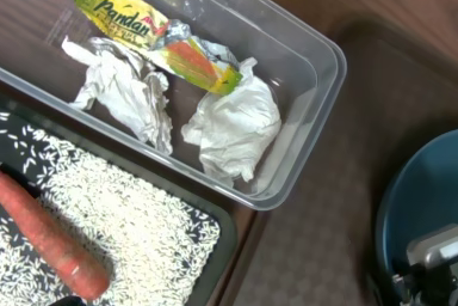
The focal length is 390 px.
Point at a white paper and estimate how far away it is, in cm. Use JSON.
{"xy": [130, 92], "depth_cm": 29.6}
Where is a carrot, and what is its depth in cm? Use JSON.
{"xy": [80, 271], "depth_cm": 29.3}
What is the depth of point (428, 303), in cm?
23.0
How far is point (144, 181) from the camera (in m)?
0.33
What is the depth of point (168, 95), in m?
0.33
